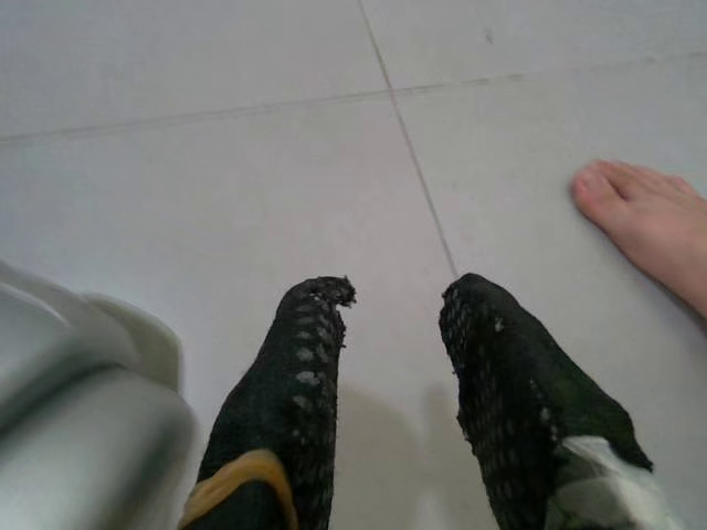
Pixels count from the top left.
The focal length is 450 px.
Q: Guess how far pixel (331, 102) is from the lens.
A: 420 mm
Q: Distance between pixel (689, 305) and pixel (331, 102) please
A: 376 mm
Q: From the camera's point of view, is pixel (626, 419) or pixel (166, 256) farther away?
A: Pixel (166, 256)
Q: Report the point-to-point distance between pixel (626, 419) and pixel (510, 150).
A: 405 mm
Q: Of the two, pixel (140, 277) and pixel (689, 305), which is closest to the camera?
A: Pixel (140, 277)
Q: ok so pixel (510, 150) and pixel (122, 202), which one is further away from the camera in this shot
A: Pixel (510, 150)
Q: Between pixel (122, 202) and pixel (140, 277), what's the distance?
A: 68 mm
